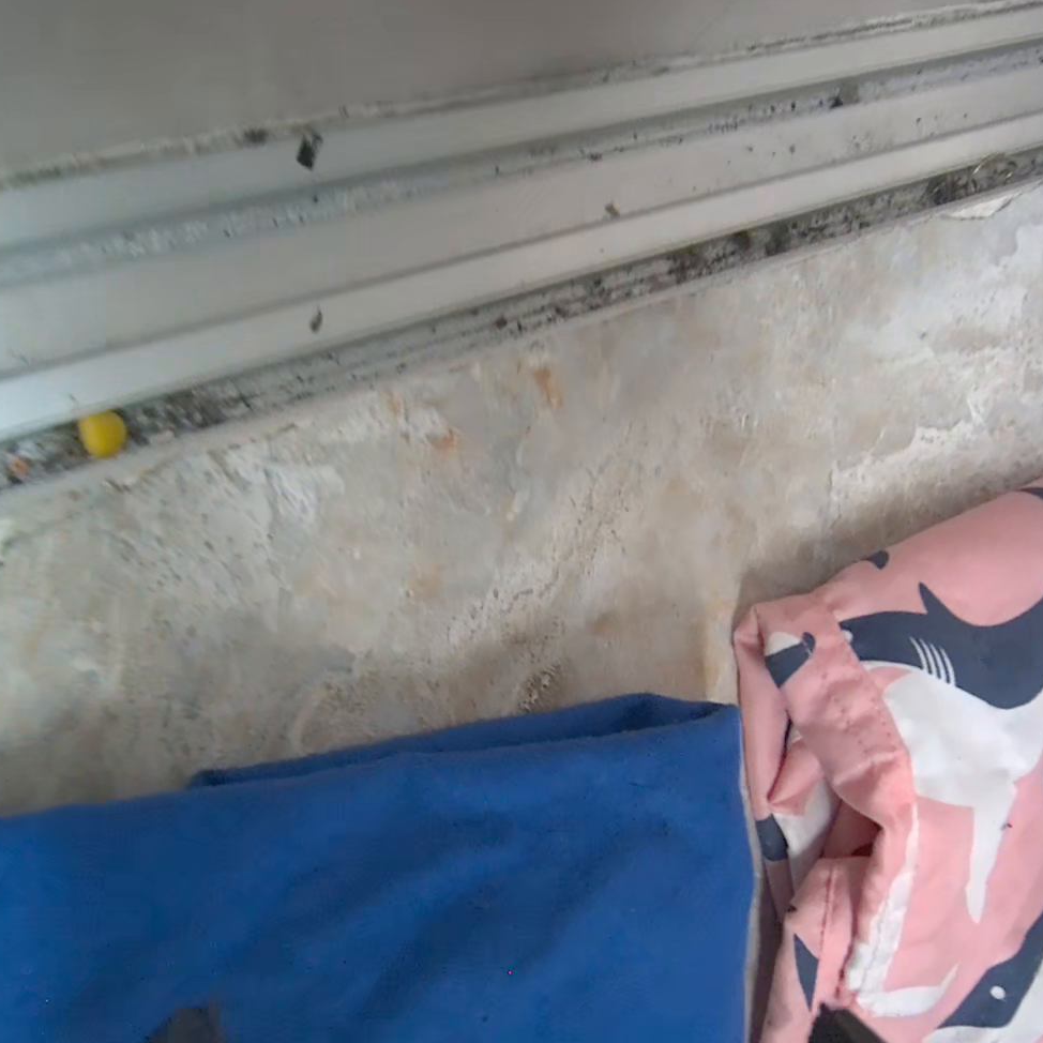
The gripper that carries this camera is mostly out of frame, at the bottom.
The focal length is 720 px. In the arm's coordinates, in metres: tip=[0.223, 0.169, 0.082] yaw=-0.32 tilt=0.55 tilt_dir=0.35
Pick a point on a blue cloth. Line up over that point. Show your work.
Blue cloth: at (358, 950)
Spot straight below the gripper: (405, 877)
Gap right in the picture ≈ -0.009 m
Gap up in the picture ≈ -0.011 m
Picture right, in the arm's axes = (cos(yaw), sin(yaw)) = (cos(-0.32), sin(-0.32)) = (0.949, -0.315)
Picture up, in the arm's axes = (-sin(yaw), cos(yaw)) = (0.315, 0.949)
Move = gap right · picture right + gap up · picture up = -0.009 · (0.949, -0.315) + (-0.011) · (0.315, 0.949) = (-0.012, -0.008) m
New position = tip + move = (0.223, 0.169) + (-0.012, -0.008) = (0.211, 0.161) m
Distance to move = √((-0.012)² + (-0.008)²) = 0.014 m
Lined up before moving (within 0.02 m)? 0.014 < 0.02, so yes
